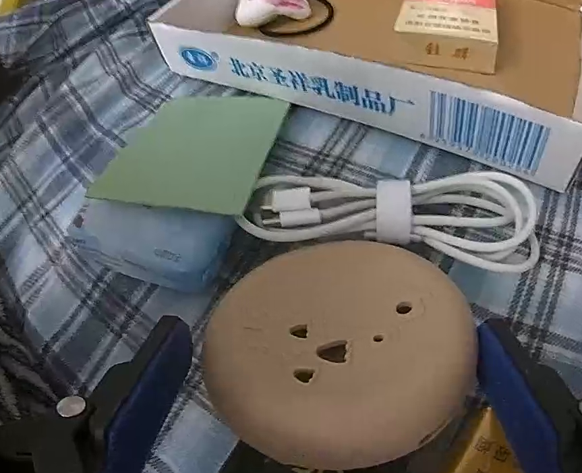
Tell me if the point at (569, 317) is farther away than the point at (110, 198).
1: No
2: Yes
1: No
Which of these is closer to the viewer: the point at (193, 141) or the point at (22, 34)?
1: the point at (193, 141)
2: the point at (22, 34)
1: the point at (193, 141)
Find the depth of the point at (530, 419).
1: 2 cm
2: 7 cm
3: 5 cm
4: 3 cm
2: 7 cm
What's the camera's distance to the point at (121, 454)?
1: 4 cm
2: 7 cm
2: 7 cm
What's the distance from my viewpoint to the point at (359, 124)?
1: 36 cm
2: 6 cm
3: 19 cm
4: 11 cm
3: 19 cm
